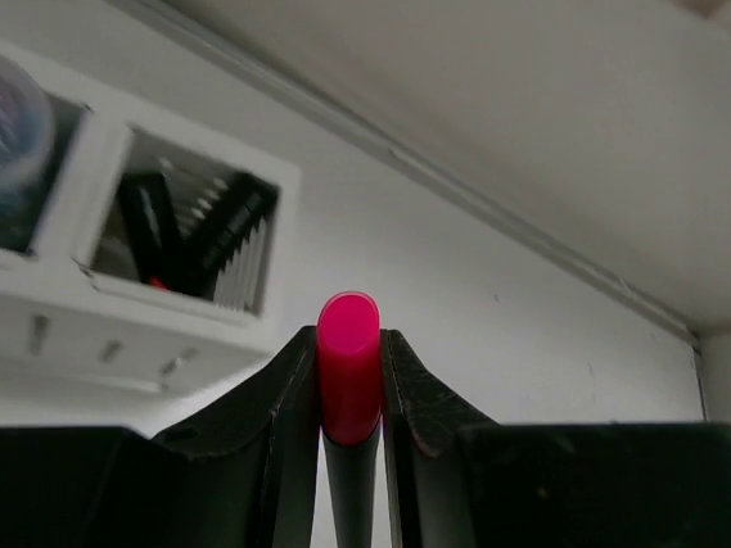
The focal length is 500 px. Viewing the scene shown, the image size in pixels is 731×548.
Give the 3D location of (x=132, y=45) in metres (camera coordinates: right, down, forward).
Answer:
(-0.180, -0.177, 0.390)

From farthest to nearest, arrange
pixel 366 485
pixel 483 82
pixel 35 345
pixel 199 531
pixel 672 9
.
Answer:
1. pixel 483 82
2. pixel 672 9
3. pixel 35 345
4. pixel 366 485
5. pixel 199 531

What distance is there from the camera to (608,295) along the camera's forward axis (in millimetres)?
666

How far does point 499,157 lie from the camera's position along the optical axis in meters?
0.541

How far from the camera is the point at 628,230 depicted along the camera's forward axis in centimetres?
61.1

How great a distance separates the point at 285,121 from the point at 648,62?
305mm

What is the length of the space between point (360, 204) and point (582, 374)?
1.091 ft

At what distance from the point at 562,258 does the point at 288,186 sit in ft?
1.535

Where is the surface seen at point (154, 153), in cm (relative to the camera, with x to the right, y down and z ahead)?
(-10.1, -5.8, 24.2)

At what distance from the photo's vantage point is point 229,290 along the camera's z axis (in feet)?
0.846

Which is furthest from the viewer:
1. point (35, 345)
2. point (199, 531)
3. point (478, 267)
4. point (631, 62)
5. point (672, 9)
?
point (478, 267)

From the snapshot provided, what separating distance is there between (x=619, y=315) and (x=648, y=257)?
0.084 meters

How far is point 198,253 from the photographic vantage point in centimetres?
25.5

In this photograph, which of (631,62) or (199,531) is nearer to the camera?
(199,531)

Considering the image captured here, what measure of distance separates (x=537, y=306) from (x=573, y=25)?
29.5cm

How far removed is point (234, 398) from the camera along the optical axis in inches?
3.60

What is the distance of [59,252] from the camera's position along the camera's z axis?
19.5cm

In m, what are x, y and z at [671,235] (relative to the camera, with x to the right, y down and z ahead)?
(0.371, -0.047, 0.602)

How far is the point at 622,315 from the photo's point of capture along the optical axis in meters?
0.671

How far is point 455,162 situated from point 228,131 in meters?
0.259

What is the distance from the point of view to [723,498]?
0.102 feet

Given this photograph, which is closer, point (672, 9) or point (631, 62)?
point (672, 9)

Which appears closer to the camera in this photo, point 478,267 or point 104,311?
point 104,311
